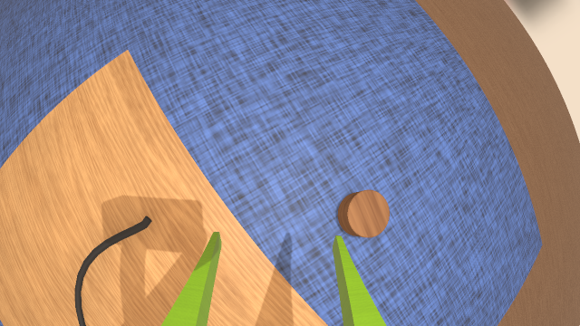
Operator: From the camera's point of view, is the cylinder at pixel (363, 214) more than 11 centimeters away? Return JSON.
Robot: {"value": true}
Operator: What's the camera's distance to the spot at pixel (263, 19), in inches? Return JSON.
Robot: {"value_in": 9.6}
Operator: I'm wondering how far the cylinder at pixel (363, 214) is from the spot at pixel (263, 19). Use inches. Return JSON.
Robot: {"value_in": 8.9}
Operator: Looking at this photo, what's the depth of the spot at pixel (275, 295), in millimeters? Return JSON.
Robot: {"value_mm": 187}
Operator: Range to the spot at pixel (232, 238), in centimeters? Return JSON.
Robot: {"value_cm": 19.2}
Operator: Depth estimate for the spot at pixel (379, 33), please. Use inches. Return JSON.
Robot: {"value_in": 10.7}
